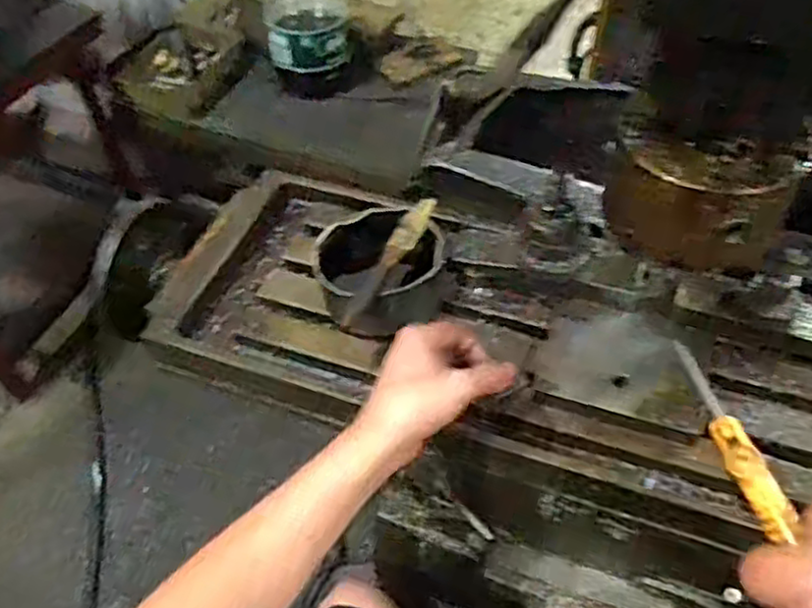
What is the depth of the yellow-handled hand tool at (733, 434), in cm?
43.9
